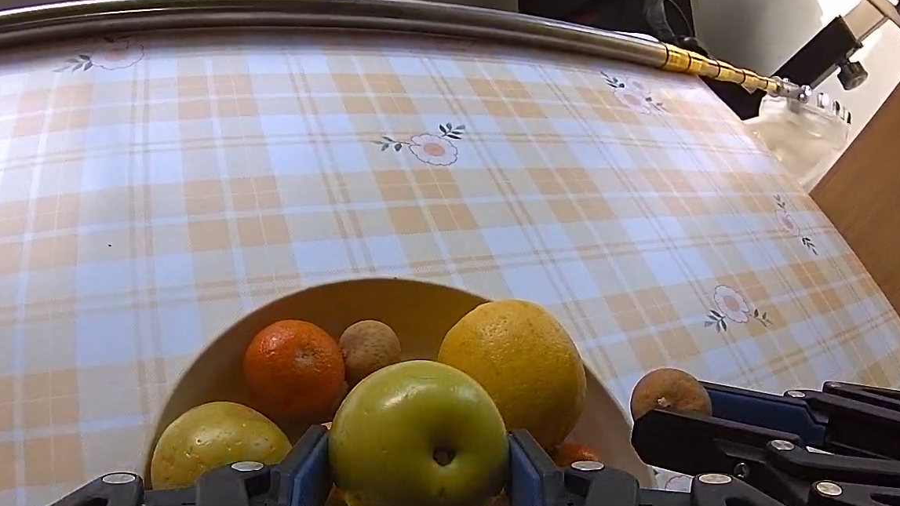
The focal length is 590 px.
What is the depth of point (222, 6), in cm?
36.8
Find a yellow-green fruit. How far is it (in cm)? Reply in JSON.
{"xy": [214, 435], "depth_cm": 16.7}
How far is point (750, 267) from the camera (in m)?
0.378
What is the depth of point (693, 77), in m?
0.573
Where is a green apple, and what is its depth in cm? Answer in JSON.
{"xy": [419, 449], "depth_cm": 12.7}
